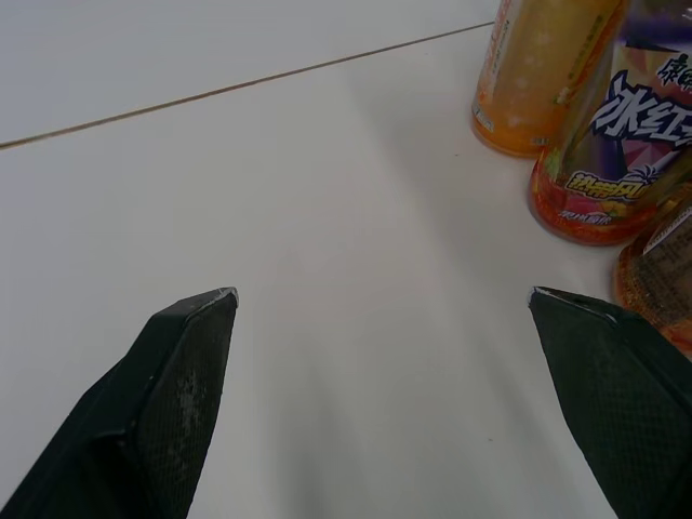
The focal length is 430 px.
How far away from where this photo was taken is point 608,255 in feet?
0.691

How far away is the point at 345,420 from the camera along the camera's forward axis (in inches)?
6.61

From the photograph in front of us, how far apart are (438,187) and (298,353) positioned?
0.394ft

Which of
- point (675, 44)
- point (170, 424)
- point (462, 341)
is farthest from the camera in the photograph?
point (462, 341)

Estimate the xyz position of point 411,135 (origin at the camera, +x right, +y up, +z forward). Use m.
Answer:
(0.038, 0.076, 0.257)

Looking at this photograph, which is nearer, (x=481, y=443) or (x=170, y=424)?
(x=170, y=424)

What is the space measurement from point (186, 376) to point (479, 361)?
138 mm

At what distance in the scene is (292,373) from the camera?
17.8 cm

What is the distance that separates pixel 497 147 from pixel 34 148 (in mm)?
278

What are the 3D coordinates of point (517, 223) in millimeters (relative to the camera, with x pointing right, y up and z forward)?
(89, 20, 224)

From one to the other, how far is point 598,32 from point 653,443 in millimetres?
182

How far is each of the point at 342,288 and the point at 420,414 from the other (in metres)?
0.065

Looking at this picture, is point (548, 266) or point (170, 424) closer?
point (170, 424)

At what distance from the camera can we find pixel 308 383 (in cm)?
17.5

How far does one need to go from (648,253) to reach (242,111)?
232mm

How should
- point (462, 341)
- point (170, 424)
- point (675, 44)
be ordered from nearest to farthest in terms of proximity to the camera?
point (170, 424), point (675, 44), point (462, 341)

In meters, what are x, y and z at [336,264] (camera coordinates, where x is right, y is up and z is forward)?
(-0.006, -0.002, 0.207)

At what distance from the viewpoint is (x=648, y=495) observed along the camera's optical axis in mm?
63

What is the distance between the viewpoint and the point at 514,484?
15.0 centimetres

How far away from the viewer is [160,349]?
67 mm

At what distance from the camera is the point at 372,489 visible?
0.155 m

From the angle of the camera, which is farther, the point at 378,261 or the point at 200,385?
the point at 378,261

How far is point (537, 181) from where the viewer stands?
0.706 ft
